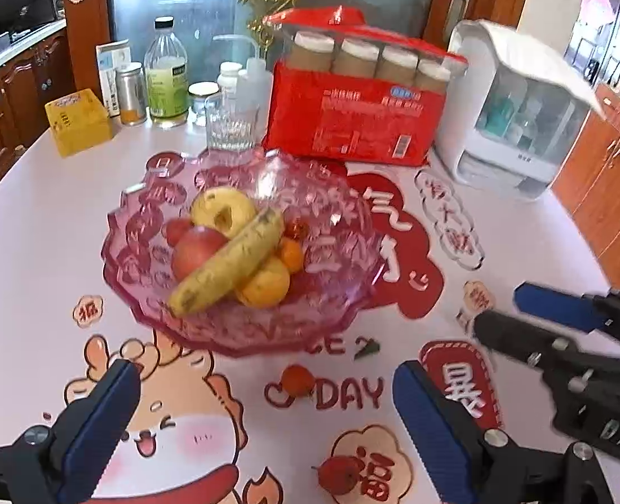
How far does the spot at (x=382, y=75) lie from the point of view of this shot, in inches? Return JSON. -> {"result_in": 18.3}
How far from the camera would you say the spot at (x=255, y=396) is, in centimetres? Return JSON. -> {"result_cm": 29.0}
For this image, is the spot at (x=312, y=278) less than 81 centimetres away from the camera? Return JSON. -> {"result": true}
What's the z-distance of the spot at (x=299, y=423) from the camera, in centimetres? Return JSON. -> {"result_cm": 28.1}
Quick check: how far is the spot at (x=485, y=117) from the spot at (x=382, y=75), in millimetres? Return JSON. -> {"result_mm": 268}
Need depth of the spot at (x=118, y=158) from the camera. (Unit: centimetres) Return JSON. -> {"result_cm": 47.9}
